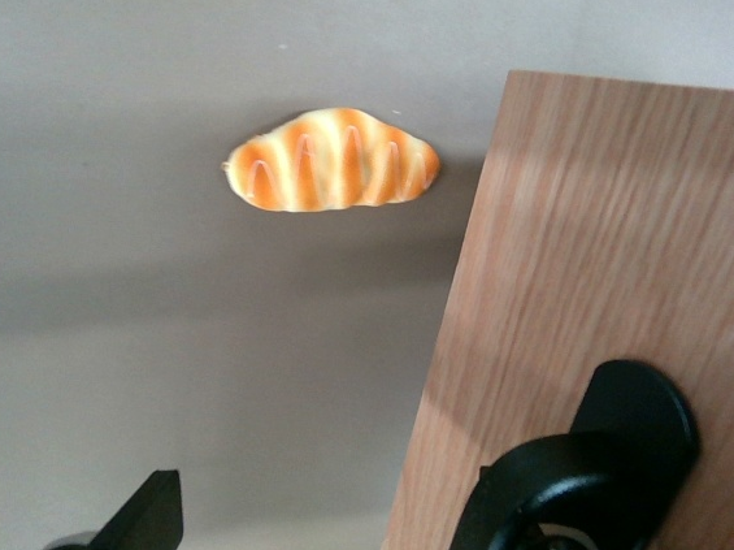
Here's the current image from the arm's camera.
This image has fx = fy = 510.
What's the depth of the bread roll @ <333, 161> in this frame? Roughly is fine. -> Roughly 12 inches.
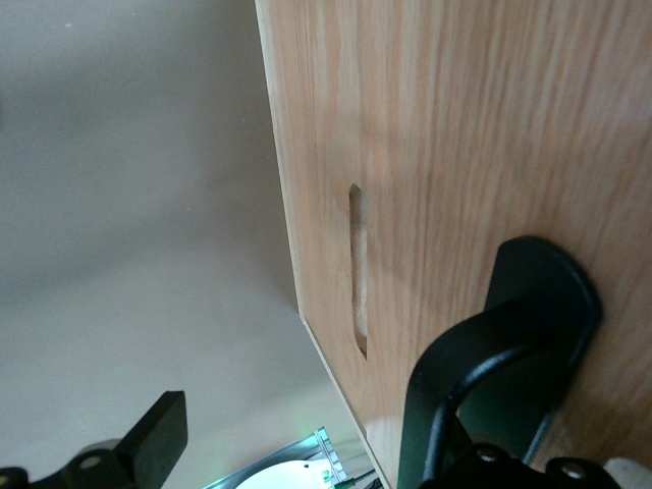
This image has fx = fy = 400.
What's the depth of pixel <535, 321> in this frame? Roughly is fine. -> Roughly 4 inches.
